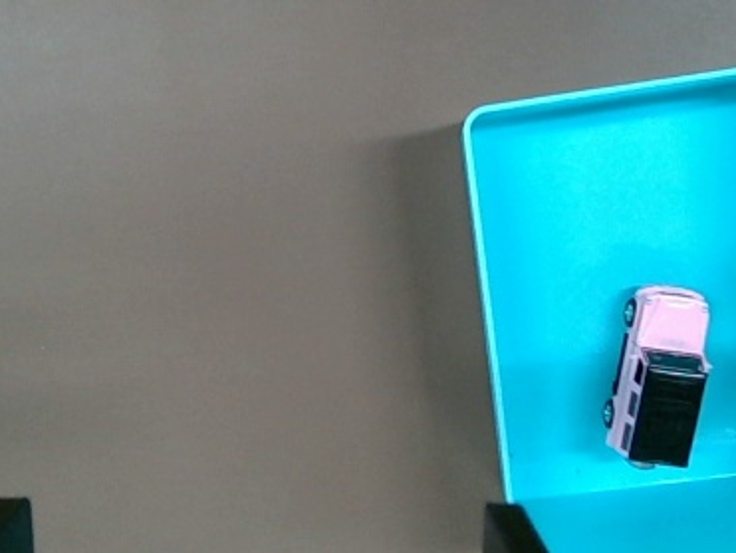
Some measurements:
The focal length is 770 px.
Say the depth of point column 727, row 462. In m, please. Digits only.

0.604

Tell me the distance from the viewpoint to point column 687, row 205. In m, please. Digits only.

0.565

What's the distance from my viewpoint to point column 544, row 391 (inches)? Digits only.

23.3

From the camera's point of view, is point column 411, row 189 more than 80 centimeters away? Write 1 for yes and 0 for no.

0

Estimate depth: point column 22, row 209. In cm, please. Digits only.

56.5

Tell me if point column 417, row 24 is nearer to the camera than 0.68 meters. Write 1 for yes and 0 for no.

1

